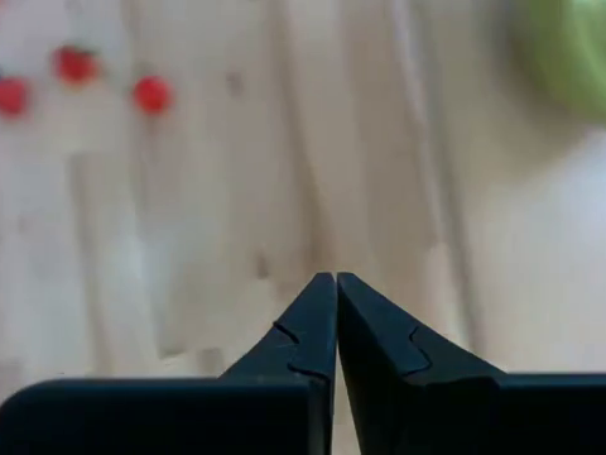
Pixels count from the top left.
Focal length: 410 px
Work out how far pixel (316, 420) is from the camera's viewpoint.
~3.7 cm
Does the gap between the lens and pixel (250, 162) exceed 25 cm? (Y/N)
Y
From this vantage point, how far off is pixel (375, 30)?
~35.0 cm
